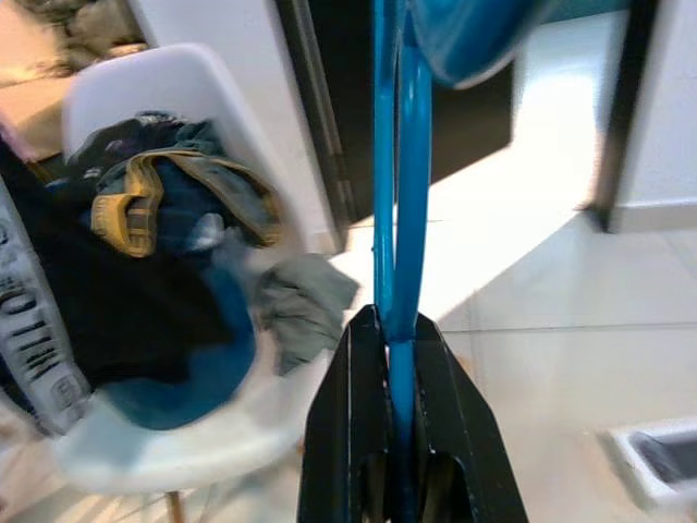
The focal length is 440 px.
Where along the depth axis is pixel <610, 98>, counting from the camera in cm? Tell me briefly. I'd say 102.6 centimetres.
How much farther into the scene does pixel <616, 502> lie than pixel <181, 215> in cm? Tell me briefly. Pixel <616, 502> is farther by 25.0 centimetres.
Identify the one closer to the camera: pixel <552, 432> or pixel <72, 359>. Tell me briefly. It's pixel <72, 359>.
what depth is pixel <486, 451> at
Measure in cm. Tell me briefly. Somewhere near 6.7 centimetres.
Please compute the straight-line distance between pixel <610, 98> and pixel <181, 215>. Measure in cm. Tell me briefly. Straight line: 102.3 centimetres.
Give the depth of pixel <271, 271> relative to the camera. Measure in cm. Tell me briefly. Close to 67.1 centimetres.
